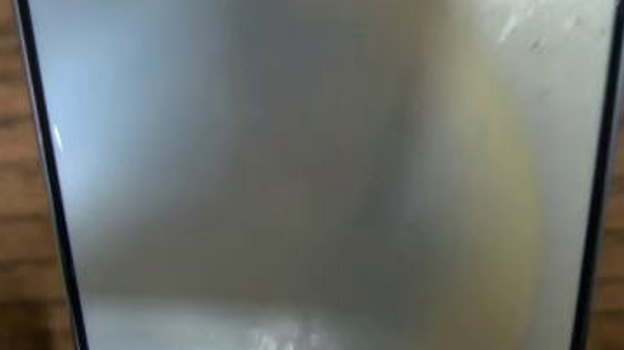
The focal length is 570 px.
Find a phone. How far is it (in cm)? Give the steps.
Position in the image: (328, 54)
Edge pixels: (51, 200), (603, 200)
Apparent size = 603 - 51 = 552 px
Real size ≈ 8.3 cm
Depth = focal length × real size / apparent size = 570 × 8.3 / 552 = 8.6 cm
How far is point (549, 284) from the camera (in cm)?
8.9
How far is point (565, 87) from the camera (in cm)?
7.9
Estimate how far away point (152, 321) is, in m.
0.091
